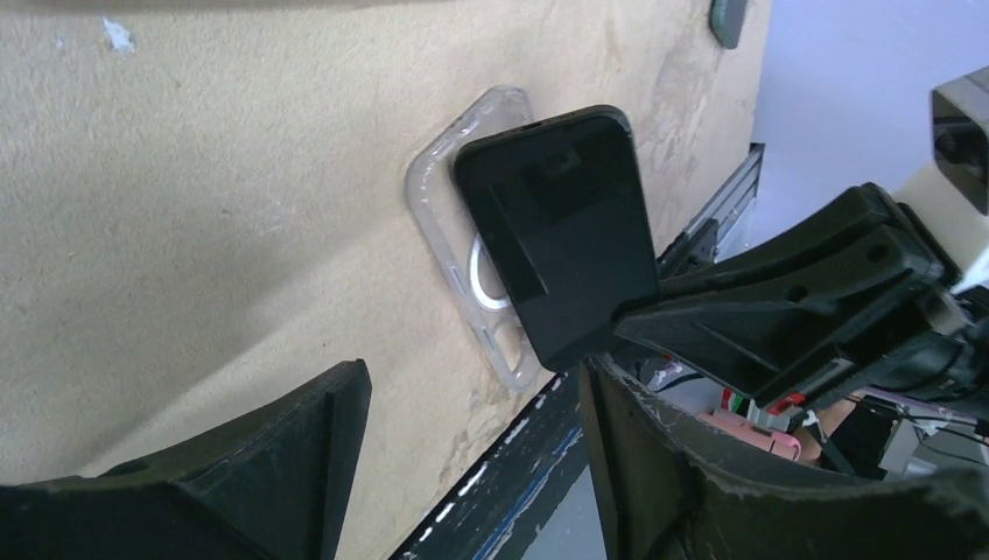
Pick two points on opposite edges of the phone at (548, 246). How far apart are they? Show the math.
Actual span: about 7.1 cm
Opposite edges: (492, 263), (646, 217)
Span in the image = sqrt((646 - 492)^2 + (263 - 217)^2) = 161 px
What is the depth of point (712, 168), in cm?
51.3
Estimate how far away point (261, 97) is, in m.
0.138
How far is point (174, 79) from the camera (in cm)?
12.0
